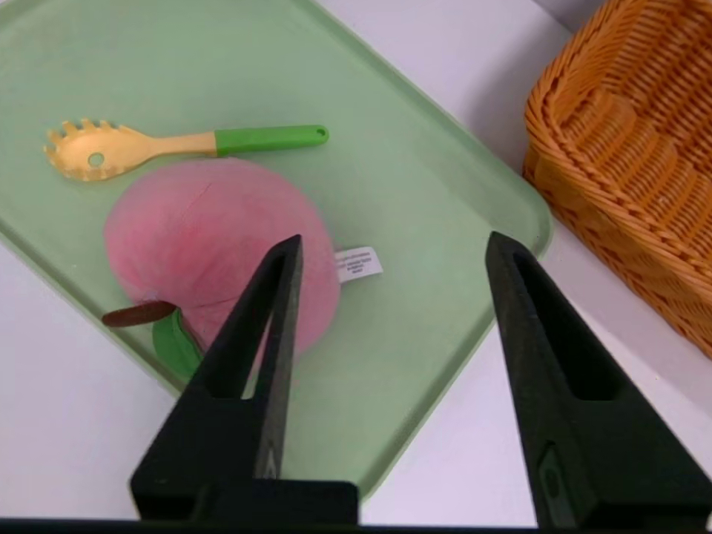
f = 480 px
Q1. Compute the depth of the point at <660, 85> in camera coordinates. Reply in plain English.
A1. Along the camera's viewing axis, the point at <660, 85> is 0.383 metres out.

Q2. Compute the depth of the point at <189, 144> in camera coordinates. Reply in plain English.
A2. Along the camera's viewing axis, the point at <189, 144> is 0.308 metres out.

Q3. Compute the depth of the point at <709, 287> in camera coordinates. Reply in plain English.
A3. Along the camera's viewing axis, the point at <709, 287> is 0.275 metres out.

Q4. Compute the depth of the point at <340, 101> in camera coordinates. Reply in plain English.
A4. Along the camera's viewing axis, the point at <340, 101> is 0.354 metres out.

